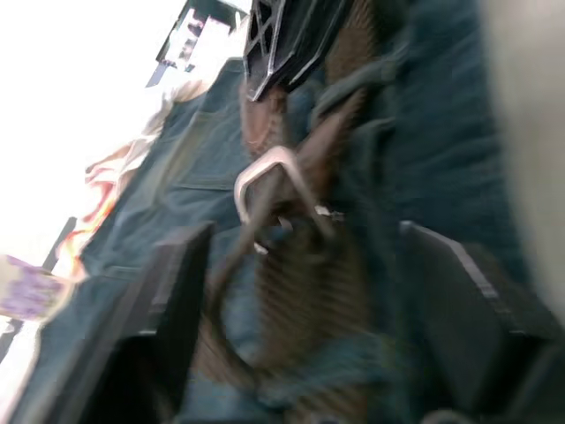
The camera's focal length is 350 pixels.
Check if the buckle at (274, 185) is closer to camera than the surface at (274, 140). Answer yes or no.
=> Yes.
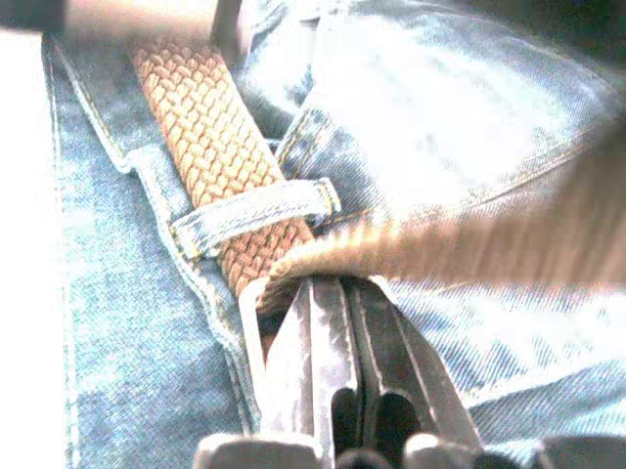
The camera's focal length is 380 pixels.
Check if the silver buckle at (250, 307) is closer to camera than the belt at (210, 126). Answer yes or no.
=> Yes.
